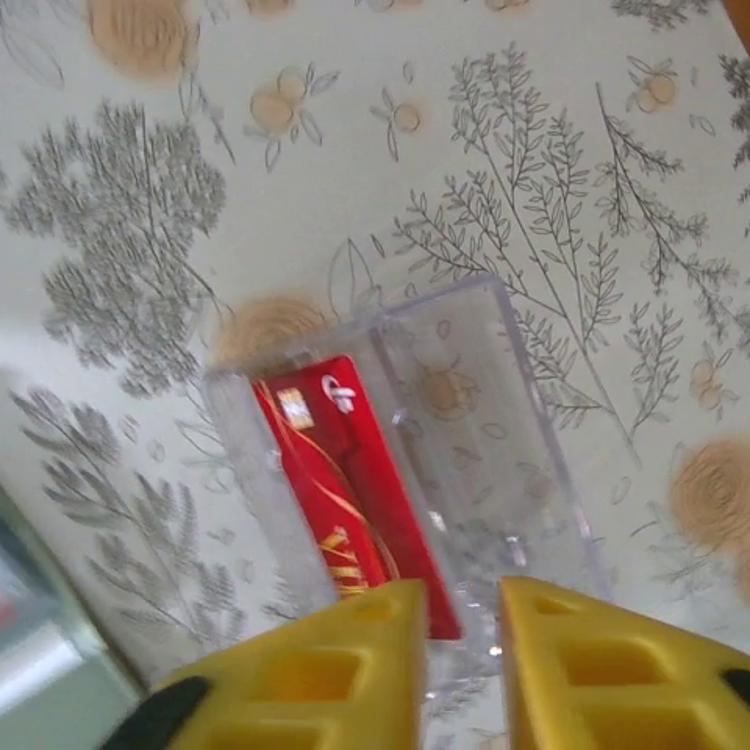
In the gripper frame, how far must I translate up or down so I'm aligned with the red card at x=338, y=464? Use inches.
0.9 in down
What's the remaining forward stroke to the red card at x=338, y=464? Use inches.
2.9 in
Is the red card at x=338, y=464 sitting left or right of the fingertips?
left
